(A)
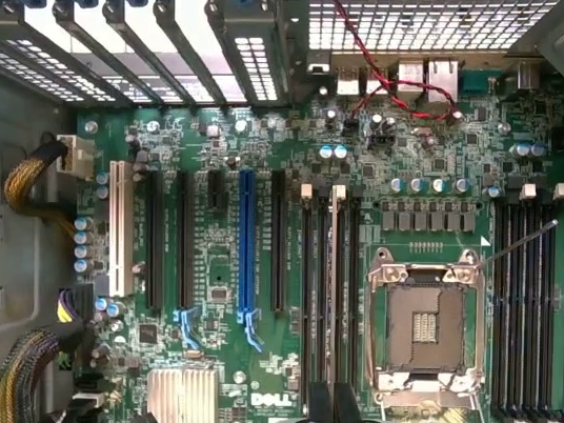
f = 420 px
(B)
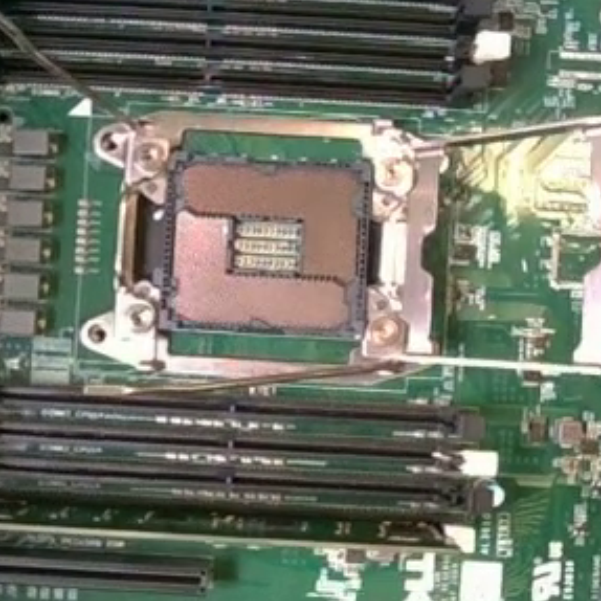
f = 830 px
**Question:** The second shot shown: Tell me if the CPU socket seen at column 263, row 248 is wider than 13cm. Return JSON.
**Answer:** {"result": false}

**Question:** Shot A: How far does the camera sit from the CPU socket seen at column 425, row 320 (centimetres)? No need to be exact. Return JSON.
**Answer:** {"result_cm": 27}

